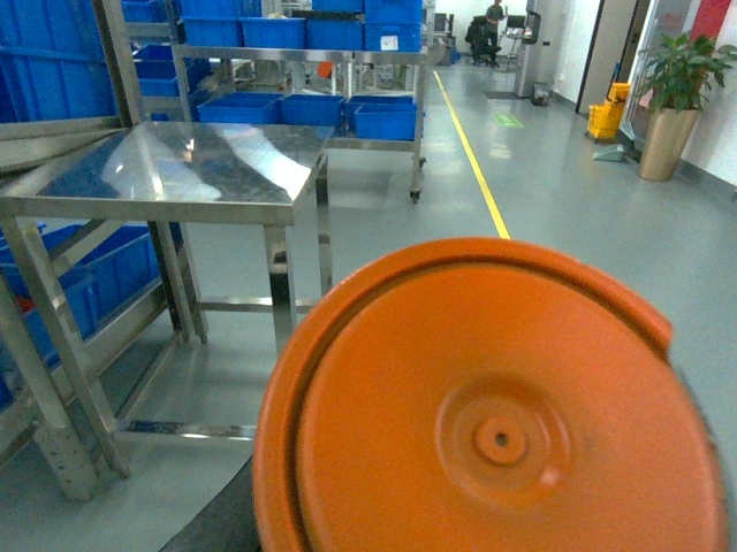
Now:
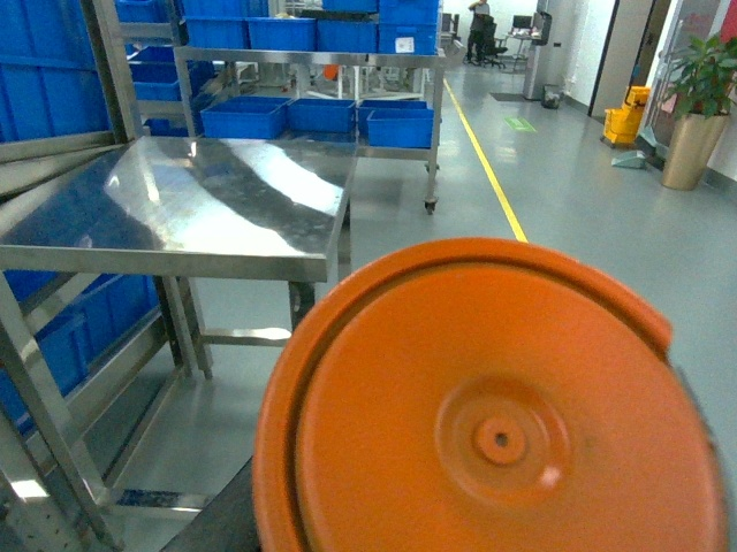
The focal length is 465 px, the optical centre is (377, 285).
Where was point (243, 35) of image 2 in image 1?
[237, 33]
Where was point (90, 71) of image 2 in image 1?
[100, 64]
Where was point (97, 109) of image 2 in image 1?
[105, 98]
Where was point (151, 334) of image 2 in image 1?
[152, 300]
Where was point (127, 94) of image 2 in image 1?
[132, 84]
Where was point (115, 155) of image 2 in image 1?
[120, 136]
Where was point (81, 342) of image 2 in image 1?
[92, 299]
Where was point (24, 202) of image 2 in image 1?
[49, 169]
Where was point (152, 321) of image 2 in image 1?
[154, 288]
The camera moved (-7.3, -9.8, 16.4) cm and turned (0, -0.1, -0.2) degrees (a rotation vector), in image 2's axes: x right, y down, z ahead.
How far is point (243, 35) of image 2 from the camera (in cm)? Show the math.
Same point in image 1: (237, 33)
Lens distortion: small
Without the rotation = (237, 33) rotated by (0, 0.1, 0.2) degrees = (239, 33)
Parallax in x = 239 - 243 = -4 px, too small to triangulate
Depth by eye ≈ 251.4 cm
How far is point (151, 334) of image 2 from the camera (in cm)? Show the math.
Same point in image 1: (152, 300)
Lens distortion: small
Without the rotation = (152, 300) rotated by (0, 0.1, 0.2) degrees = (153, 299)
Parallax in y = 299 - 334 = -35 px
Pixels from centre = 299 - 285 = 14 px
Depth = (focal length * move down - pixels from centre * move ahead) / parallax = (465 * (-9.8) - 14 * 16.4) / (-35) = (-4557 - 229.6) / (-35) = -4786.6 / (-35) = 136.8 cm
